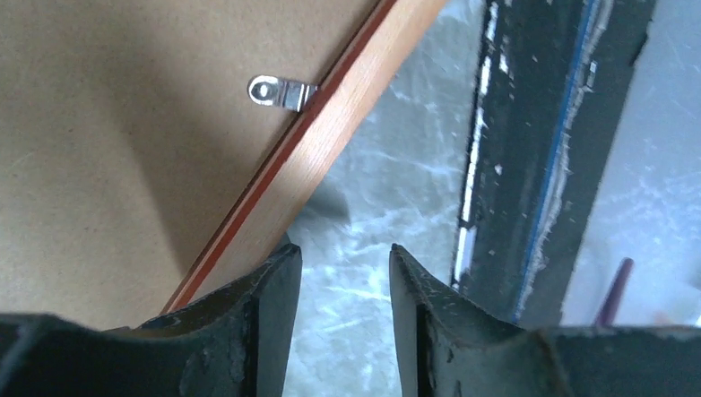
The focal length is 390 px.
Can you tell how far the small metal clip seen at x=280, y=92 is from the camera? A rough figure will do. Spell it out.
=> five inches
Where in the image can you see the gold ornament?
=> gold ornament not visible
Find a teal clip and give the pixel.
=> not in view
